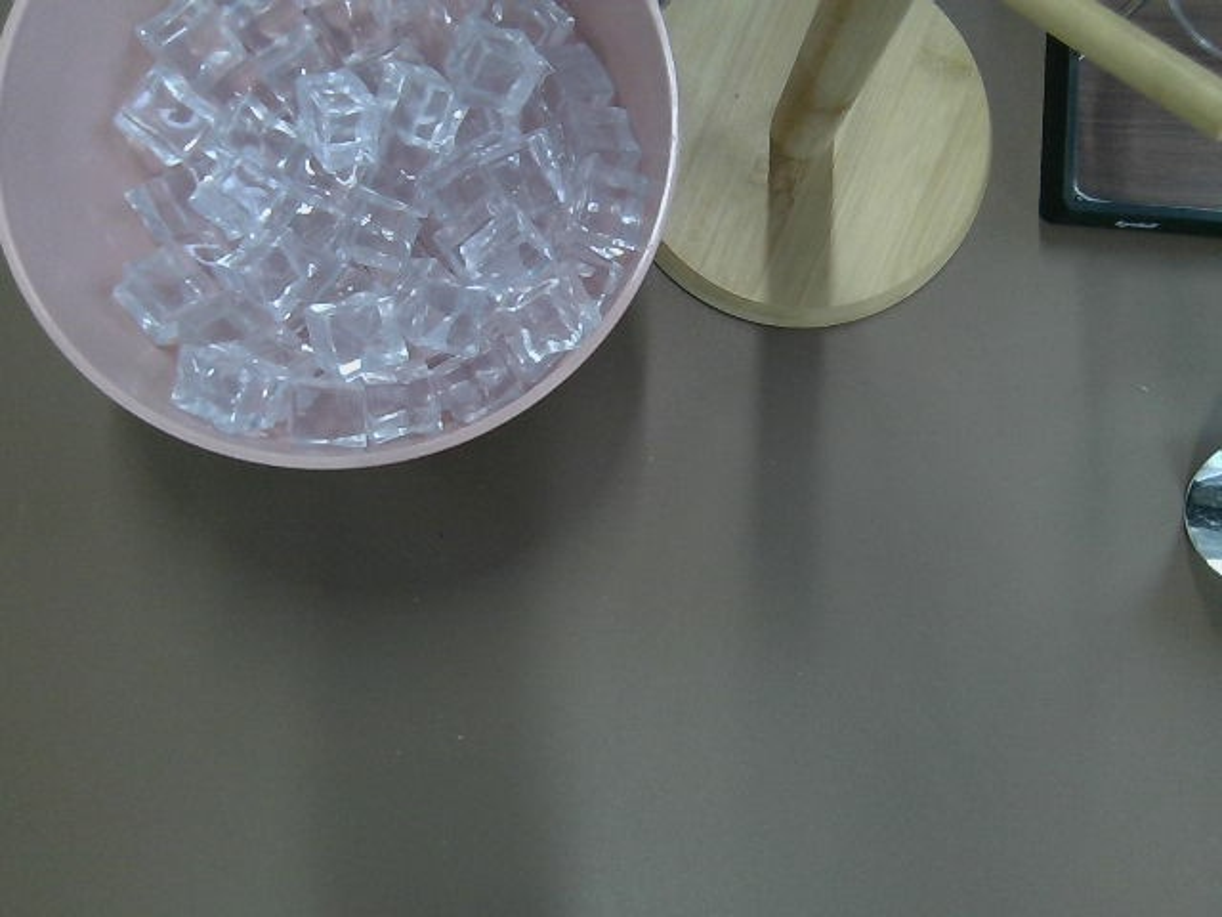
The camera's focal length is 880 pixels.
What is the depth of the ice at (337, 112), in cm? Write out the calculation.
Real span ~ 3.2 cm
Opposite edges: (332, 71), (346, 169)
Span in pixels = sqrt((346 - 332)**2 + (169 - 71)**2) = 99 px
Depth = focal length * real span / span in pixels = 880 * 3.2 / 99 = 28.4 cm
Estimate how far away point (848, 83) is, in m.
0.288
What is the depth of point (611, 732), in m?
0.336
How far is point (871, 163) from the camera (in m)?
0.346
